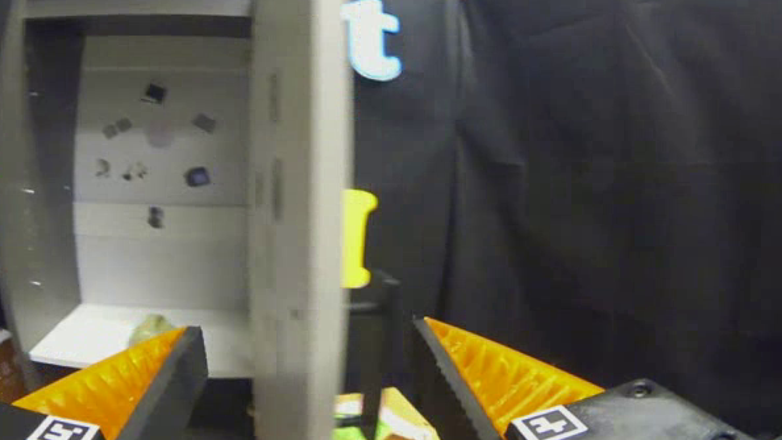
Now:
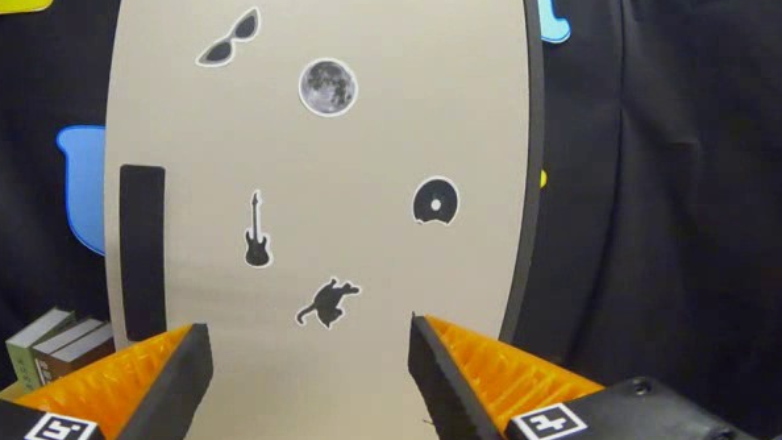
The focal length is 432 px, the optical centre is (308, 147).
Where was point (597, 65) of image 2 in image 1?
[431, 96]
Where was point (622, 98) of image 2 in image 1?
[456, 124]
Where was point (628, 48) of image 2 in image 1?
[464, 77]
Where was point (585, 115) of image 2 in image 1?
[415, 142]
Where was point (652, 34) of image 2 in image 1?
[488, 64]
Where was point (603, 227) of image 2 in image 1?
[440, 242]
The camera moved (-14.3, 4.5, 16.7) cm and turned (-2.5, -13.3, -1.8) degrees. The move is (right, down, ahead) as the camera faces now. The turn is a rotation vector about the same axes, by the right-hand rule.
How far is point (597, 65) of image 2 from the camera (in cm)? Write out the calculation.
Same point in image 1: (431, 96)
Lens distortion: too large to triangulate
Depth ≈ 100.6 cm
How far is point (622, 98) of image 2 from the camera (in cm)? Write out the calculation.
Same point in image 1: (456, 124)
Lens distortion: too large to triangulate
Depth ≈ 101.1 cm
